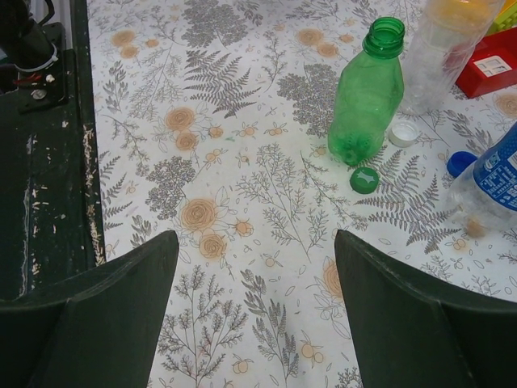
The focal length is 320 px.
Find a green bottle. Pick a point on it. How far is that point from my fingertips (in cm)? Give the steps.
Where the fingertips would meet: at (255, 238), depth ≈ 14.9 cm
Green bottle: at (367, 94), depth ≈ 27.7 cm
Ahead = object depth - fingertip depth = 27.7 - 14.9 = 12.8 cm
Right of the fingertips ≈ 9.7 cm
Down from the fingertips ≈ -11.0 cm
Distance = sqrt(ahead^2 + right^2 + down^2) = sqrt(12.8^2 + 9.7^2 + (-11.0)^2) = 19.5 cm
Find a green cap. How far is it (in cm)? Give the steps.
Position in the image: (363, 180)
Opposite edges: (350, 181), (379, 181)
Size in the image = 379 - 350 = 29 px
True size ≈ 3.1 cm
Distance = focal length * true size / size in the image = 320 * 3.1 / 29 = 34.2 cm
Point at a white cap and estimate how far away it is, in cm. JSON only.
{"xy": [402, 132], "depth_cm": 37.8}
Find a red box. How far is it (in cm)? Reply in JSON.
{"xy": [493, 65], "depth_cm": 42.7}
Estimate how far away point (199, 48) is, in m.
0.489
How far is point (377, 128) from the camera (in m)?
0.308
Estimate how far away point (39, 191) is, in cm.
39.3
